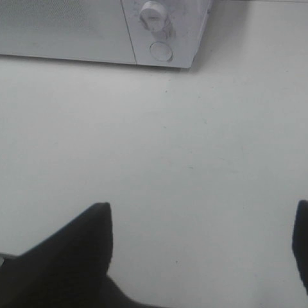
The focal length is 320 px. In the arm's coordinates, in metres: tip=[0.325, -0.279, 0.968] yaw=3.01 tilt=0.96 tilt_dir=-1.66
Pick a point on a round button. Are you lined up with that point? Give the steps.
Round button: at (160, 51)
Where the gripper would land if lowered vertically: (210, 306)
Offset right in the image: about -0.071 m
Offset up in the image: about 0.352 m
Image right, in the arm's axes = (cos(yaw), sin(yaw)) = (cos(3.01), sin(3.01)) = (-0.991, 0.131)
Image up, in the arm's axes = (-sin(yaw), cos(yaw)) = (-0.131, -0.991)
Move = offset right * image right + offset up * image up = -0.071 * (-0.991, 0.131) + 0.352 * (-0.131, -0.991) = (0.024, -0.358) m
New position = tip + move = (0.325, -0.279) + (0.024, -0.358) = (0.349, -0.637) m
Length of the move = sqrt(0.024^2 + (-0.358)^2) = 0.359 m
Lined up (within 0.02 m)? 0.359 >= 0.02, so no
